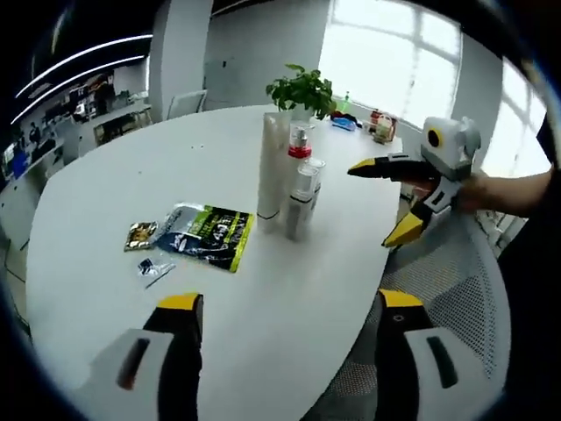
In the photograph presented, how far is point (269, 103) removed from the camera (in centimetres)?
252.2

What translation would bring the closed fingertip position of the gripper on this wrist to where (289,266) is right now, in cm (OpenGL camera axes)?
(1.1, -3.0, -13.4)

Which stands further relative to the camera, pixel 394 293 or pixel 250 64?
pixel 250 64

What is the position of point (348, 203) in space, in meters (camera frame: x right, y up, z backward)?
(0.148, 0.017, -0.405)

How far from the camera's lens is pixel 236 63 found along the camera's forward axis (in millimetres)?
2343

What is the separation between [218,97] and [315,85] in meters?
2.904

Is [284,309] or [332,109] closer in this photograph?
[284,309]

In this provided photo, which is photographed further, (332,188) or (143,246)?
(332,188)

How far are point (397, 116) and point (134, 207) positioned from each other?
2.506m

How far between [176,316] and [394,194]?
0.577 m

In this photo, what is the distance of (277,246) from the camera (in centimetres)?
28.4

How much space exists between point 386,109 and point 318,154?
194.3 centimetres

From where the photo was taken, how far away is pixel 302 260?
0.887 feet

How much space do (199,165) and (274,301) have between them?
394 mm

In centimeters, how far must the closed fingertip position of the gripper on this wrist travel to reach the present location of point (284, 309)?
10.9

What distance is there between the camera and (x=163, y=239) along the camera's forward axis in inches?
9.90

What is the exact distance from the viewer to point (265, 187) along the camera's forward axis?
24.6 centimetres

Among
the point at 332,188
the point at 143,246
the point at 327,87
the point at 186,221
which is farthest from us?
the point at 327,87

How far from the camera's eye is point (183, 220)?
11.40 inches

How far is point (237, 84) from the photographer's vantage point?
2572mm

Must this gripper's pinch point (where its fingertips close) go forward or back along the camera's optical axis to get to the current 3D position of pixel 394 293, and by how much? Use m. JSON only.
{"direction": "back", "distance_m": 0.038}

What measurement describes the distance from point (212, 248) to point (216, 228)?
1.65 inches

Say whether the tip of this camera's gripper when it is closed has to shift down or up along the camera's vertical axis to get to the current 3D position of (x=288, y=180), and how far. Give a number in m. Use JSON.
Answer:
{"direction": "up", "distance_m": 0.094}

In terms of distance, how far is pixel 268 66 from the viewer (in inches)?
85.60

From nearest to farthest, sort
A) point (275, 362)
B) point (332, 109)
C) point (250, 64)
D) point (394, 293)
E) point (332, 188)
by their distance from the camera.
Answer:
point (394, 293)
point (275, 362)
point (332, 188)
point (332, 109)
point (250, 64)

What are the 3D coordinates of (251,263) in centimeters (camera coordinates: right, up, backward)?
(-4.6, -7.5, -25.2)

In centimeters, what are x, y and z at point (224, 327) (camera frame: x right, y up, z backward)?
(-6.8, -13.6, -17.5)
